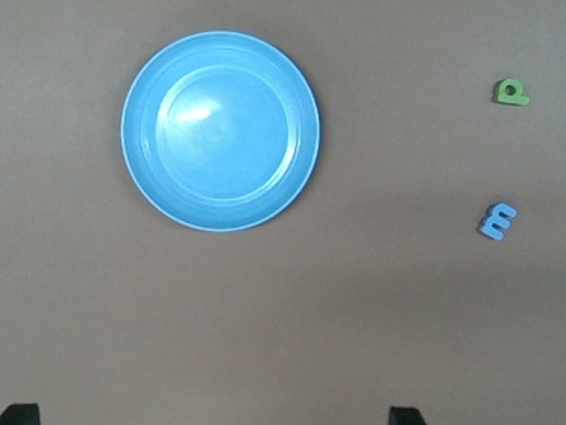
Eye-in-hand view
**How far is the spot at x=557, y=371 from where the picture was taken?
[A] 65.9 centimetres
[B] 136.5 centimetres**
[A]

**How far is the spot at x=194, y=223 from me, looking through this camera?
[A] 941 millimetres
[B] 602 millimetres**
[B]

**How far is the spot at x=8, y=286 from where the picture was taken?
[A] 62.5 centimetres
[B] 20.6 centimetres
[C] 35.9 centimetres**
[A]

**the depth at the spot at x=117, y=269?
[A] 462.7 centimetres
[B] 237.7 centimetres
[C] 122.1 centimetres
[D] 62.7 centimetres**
[D]

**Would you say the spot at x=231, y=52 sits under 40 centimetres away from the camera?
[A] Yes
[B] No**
[B]

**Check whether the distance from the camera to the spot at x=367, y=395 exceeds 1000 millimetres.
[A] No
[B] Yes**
[A]

